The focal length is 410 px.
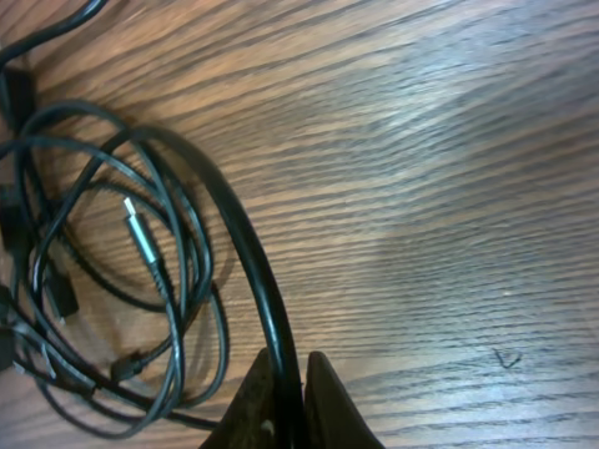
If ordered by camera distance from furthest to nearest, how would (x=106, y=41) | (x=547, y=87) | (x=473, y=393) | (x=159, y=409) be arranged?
(x=159, y=409) > (x=106, y=41) > (x=473, y=393) > (x=547, y=87)

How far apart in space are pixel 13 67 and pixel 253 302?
0.167 meters

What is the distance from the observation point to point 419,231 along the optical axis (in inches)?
5.74

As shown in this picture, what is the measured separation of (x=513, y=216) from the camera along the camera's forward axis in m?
0.132

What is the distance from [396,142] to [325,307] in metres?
0.073

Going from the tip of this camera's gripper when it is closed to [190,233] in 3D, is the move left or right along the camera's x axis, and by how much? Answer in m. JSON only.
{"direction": "left", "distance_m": 0.050}

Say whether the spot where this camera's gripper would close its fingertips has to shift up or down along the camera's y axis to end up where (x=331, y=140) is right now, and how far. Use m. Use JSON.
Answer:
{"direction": "up", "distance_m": 0.066}

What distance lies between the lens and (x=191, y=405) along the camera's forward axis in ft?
0.704

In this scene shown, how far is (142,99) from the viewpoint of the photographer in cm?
18.0

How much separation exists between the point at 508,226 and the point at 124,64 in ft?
0.559

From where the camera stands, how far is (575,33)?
0.372 ft

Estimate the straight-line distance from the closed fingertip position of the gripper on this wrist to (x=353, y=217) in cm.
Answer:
7.3

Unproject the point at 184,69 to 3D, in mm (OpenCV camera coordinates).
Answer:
(-48, -65, 168)

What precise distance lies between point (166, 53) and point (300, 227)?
0.092 meters

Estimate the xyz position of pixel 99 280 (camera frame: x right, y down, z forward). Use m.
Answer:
(-0.109, 0.030, 0.221)

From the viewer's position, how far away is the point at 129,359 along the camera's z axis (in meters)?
0.229

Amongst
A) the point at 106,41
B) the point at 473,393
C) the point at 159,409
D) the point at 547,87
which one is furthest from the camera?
the point at 159,409

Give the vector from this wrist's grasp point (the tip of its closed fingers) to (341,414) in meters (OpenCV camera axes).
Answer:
(0.006, -0.004, -0.030)

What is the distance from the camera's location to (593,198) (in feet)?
0.400

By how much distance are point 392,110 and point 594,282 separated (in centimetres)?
8.6

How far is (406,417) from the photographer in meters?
0.168

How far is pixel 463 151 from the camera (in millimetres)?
133

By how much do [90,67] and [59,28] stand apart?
20 millimetres

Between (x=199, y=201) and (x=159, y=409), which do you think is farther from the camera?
(x=159, y=409)

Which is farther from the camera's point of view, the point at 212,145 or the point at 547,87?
the point at 212,145

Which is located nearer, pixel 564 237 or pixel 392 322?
pixel 564 237

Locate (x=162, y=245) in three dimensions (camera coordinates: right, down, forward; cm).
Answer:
(-6.7, 1.0, 19.8)
